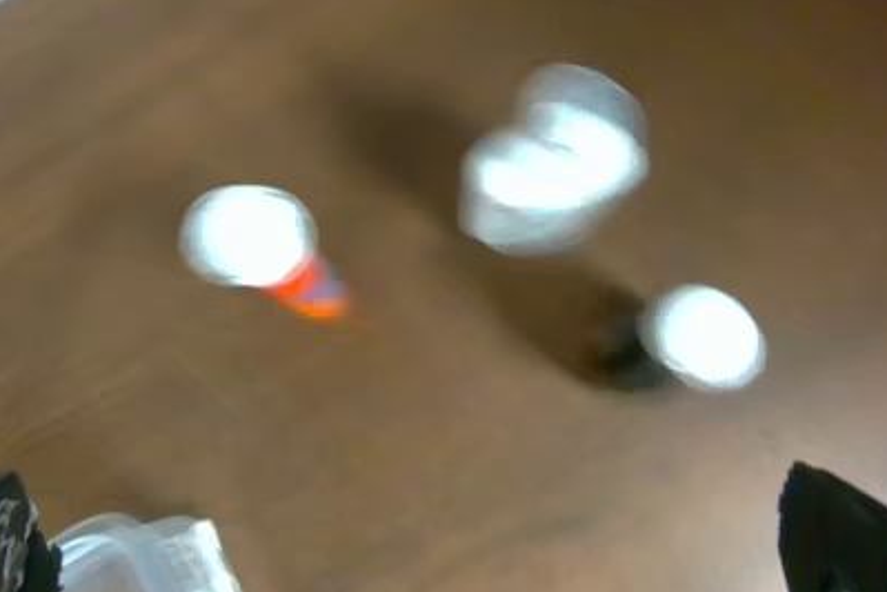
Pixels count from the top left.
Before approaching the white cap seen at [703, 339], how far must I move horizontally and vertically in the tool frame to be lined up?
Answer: right 11 cm / down 6 cm
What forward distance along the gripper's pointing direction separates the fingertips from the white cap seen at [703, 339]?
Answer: 14 cm
